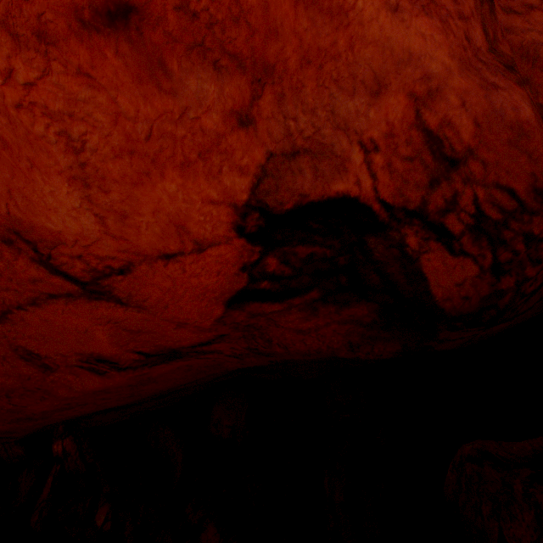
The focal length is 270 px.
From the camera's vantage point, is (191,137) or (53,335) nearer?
(191,137)

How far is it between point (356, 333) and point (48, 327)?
3664mm

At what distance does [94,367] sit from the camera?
3383 millimetres

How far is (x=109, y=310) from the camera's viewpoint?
108 inches

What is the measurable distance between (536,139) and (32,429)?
8.10m

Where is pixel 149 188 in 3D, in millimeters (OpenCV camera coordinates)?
(-948, -644, 2113)

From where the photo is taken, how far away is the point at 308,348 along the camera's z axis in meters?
4.16

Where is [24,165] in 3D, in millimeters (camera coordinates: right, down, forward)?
(-1661, -715, 1823)

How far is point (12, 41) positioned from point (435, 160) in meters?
3.26

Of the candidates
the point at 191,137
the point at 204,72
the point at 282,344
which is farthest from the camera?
the point at 282,344

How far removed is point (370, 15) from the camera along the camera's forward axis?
77.2 inches

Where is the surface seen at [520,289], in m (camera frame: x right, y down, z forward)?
(3.09, 0.23, 3.37)

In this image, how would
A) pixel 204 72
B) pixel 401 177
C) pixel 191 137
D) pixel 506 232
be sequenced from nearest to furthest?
pixel 204 72 → pixel 191 137 → pixel 401 177 → pixel 506 232

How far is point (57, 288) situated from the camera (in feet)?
8.15

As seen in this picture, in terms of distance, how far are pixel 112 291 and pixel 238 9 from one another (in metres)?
2.44

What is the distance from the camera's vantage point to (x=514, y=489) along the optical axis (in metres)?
4.53

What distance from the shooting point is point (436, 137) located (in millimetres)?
2598

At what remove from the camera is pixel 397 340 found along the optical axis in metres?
4.01

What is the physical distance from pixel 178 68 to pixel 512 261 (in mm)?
3932

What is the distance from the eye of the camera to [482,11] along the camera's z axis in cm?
260

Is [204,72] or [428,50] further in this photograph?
[428,50]

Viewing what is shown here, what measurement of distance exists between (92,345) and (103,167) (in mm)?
2132

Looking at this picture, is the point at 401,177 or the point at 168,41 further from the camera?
the point at 401,177
